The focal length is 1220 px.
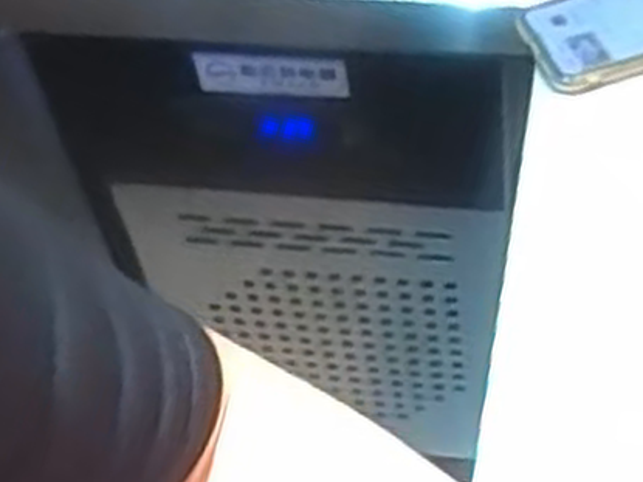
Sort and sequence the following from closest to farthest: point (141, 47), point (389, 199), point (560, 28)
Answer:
point (560, 28) → point (141, 47) → point (389, 199)

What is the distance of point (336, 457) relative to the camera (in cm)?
37.6

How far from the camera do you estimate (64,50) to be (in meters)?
0.868

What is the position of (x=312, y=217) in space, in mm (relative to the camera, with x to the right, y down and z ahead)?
(-7, -19, 983)

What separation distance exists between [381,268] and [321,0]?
29.5 centimetres

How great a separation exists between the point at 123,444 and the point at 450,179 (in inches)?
24.77

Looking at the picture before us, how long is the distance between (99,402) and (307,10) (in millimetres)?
535

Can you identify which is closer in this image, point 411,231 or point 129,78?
point 129,78

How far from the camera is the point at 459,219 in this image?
37.68 inches

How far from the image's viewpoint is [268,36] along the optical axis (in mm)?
831

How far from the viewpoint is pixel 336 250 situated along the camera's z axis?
3.314 ft

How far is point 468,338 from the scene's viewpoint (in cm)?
106.3

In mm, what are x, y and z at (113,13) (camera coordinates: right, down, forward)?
(-142, -156, 837)

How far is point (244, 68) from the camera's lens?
86.5 centimetres

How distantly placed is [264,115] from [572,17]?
0.860 feet

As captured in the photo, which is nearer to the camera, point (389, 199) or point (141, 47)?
point (141, 47)

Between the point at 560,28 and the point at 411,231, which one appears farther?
the point at 411,231

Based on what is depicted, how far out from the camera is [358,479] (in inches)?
14.66

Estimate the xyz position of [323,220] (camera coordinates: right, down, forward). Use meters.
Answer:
(0.001, -0.016, 0.985)

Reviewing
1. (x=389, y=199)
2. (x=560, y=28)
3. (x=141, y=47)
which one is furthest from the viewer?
(x=389, y=199)

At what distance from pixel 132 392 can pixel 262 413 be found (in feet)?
0.220

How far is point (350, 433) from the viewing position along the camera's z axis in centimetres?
38.4
